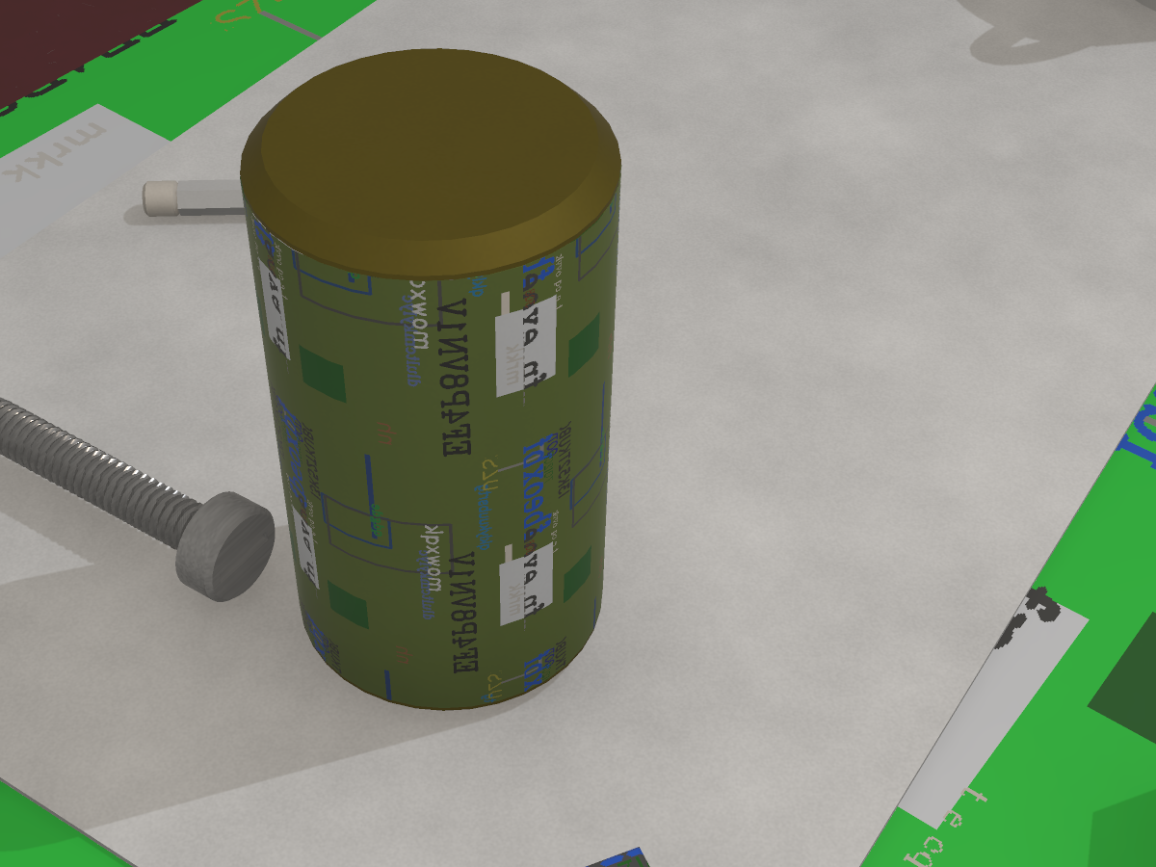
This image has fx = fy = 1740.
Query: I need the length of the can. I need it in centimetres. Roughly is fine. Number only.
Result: 13
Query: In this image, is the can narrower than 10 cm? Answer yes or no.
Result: yes
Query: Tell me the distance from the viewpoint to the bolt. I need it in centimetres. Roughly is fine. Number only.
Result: 37
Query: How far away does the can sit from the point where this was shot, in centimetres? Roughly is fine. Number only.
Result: 29
